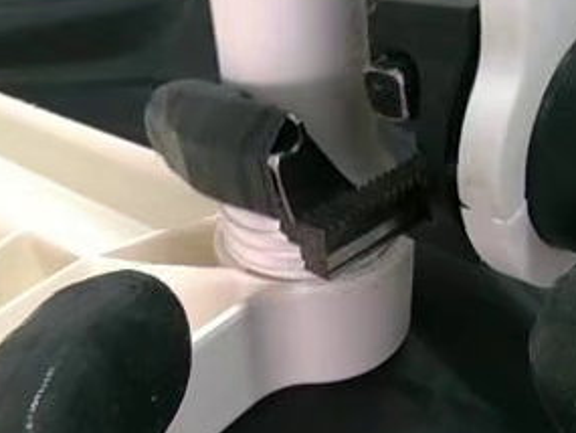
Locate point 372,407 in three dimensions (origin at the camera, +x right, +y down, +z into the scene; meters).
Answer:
(0.021, 0.047, 0.201)

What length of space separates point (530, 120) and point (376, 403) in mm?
86

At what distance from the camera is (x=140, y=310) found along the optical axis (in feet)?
0.299

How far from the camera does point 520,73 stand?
0.144 m

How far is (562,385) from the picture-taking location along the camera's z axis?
90 millimetres

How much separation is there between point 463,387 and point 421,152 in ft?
0.205

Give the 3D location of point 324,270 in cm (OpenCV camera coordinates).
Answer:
(0.8, 1.2, 18.0)

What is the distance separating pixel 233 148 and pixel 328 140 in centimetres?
2.7

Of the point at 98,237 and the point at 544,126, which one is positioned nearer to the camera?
the point at 544,126

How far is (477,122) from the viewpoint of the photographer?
0.498ft

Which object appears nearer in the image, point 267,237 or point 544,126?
point 544,126

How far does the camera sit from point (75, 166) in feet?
0.870

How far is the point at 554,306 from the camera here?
0.095m

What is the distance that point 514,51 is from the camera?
0.143m

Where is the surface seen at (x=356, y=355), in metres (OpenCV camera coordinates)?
(0.018, 0.036, 0.210)

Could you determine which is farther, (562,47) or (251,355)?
(251,355)

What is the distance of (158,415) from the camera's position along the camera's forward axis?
0.090 metres

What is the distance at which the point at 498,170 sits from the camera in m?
0.151

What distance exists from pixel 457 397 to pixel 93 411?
0.471 feet

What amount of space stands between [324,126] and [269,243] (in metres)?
0.030

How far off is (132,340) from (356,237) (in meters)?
0.098
